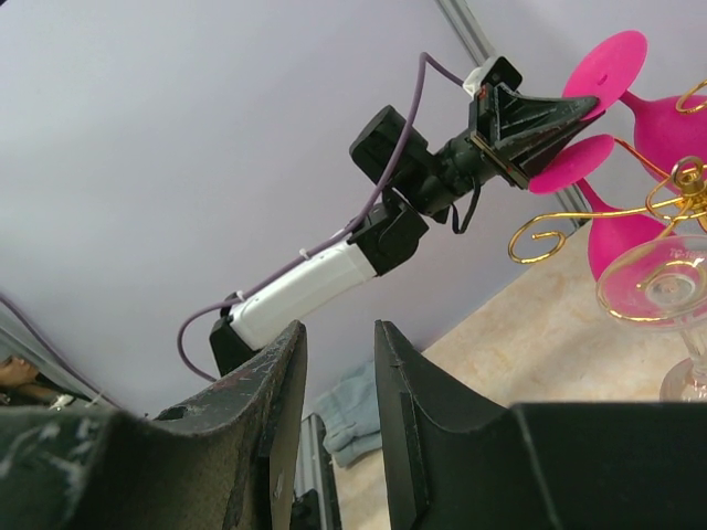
Depth reading at the point at (74, 297)?
[a] 11.8 inches
[b] 19.7 inches
[c] 32.9 inches
Answer: [c]
How far does the point at (240, 401) lie from the point of view of this shot?
[a] 3.2 inches
[b] 1.6 inches
Answer: [a]
How far is the point at (315, 255) from me, looking through this camera?
[a] 19.8 inches
[b] 40.6 inches
Answer: [a]
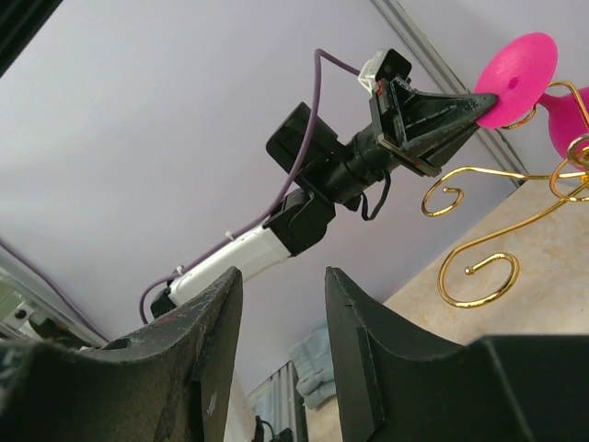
Depth reading at the point at (276, 83)?
[a] 29.7 inches
[b] 20.8 inches
Answer: [a]
How far does the point at (229, 366) lie from the point of view of this shot?
[a] 1.5 inches
[b] 2.6 inches
[c] 4.5 inches
[d] 7.8 inches
Answer: [c]
How far is the point at (305, 280) from me, looking through this camera?
[a] 35.5 inches
[b] 116.5 inches
[c] 64.3 inches
Answer: [a]
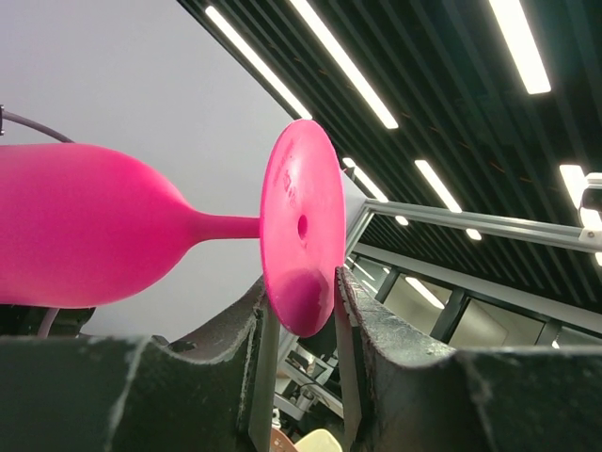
Depth reading at the point at (361, 29)?
[a] 56.1 inches
[b] 117.3 inches
[c] 81.1 inches
Answer: [c]
How far does the point at (340, 56) lie from the point of view of this shot?
[a] 56.1 inches
[b] 89.3 inches
Answer: [b]
How far is the point at (415, 179) from me, looking through this camera?
[a] 61.0 inches
[b] 86.7 inches
[c] 123.4 inches
[d] 175.5 inches
Answer: [c]
